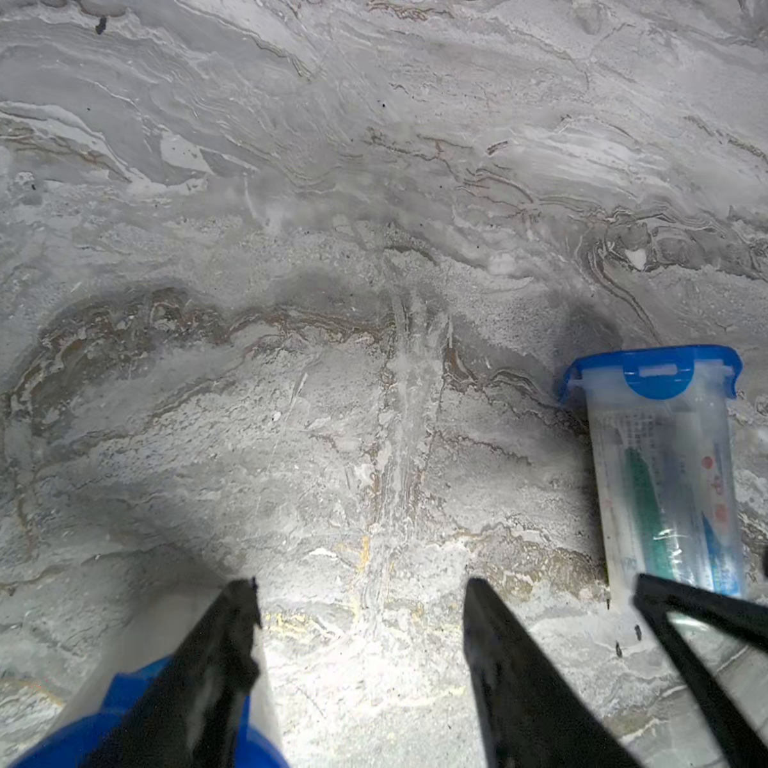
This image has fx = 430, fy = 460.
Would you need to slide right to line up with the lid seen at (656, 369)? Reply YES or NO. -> YES
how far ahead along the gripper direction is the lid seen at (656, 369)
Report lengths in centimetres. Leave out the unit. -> 16.2
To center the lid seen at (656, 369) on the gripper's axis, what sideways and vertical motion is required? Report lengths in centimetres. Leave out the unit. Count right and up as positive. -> (17.6, -2.9)
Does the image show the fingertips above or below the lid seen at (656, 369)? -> below
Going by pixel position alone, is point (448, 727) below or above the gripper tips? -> below
